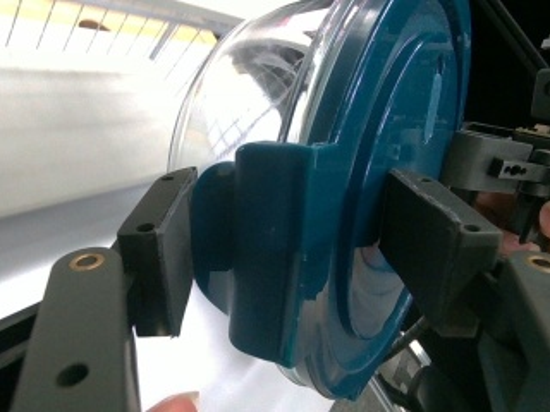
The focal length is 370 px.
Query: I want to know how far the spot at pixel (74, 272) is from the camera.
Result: 6.9 cm.
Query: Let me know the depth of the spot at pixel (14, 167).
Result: 27.5 cm.
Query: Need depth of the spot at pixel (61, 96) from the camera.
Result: 33.4 cm.
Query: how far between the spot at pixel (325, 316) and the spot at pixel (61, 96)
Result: 33.7 cm.
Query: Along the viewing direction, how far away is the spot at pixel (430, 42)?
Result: 12.7 cm.
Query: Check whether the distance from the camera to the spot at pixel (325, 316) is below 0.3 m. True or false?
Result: True.
